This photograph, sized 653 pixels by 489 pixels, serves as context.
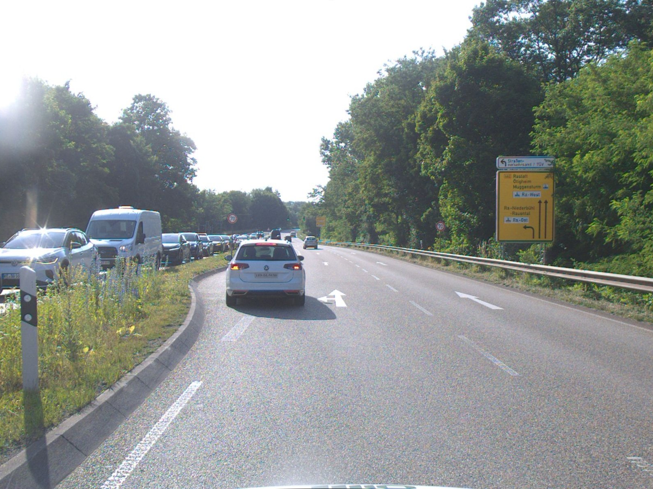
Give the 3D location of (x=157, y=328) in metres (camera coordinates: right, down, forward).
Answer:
(-2.43, 1.15, 9.46)

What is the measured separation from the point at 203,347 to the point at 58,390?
352 centimetres

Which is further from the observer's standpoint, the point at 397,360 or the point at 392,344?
the point at 392,344

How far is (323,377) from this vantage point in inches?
285

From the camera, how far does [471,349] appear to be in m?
9.18

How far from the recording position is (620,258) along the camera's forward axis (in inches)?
846

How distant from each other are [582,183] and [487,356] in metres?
21.2

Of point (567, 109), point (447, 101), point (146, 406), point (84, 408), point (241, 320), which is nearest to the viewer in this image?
point (84, 408)

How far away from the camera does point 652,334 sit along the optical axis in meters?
11.0

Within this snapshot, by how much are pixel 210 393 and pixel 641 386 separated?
451cm

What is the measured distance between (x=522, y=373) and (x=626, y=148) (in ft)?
63.2

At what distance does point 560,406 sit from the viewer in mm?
6172

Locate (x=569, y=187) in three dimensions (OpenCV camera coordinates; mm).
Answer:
(11585, -2589, 31365)

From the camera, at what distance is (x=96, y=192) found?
5897cm

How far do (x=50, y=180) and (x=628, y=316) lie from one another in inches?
1682

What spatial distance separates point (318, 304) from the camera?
596 inches

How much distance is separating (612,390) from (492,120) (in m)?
33.8

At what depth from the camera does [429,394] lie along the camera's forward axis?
6.45 meters

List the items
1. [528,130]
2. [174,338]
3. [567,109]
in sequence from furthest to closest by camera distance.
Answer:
1. [528,130]
2. [567,109]
3. [174,338]

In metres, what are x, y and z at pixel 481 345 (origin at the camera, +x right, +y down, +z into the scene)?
(2.25, 1.40, 9.56)

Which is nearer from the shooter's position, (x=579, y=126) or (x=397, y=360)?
(x=397, y=360)

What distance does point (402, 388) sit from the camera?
22.1 feet

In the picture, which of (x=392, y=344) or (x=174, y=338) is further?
(x=392, y=344)
